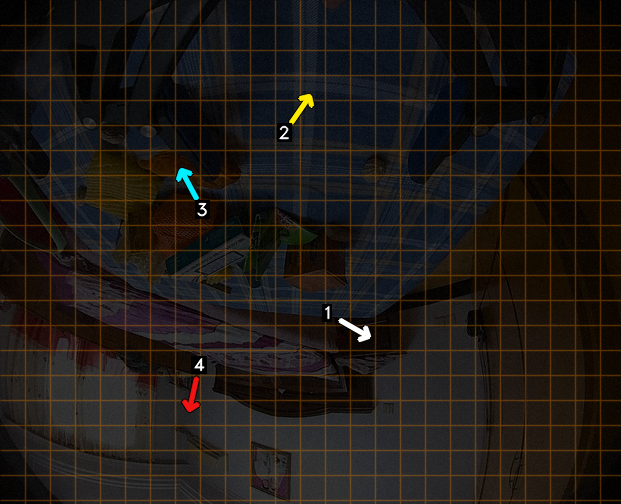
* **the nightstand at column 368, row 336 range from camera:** 1.607 metres.
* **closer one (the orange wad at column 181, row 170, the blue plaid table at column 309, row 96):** The blue plaid table.
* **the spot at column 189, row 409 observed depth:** 2.697 metres.
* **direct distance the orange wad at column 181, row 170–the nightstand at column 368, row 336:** 1.692 metres.
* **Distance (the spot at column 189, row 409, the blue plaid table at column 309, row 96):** 4.126 metres.
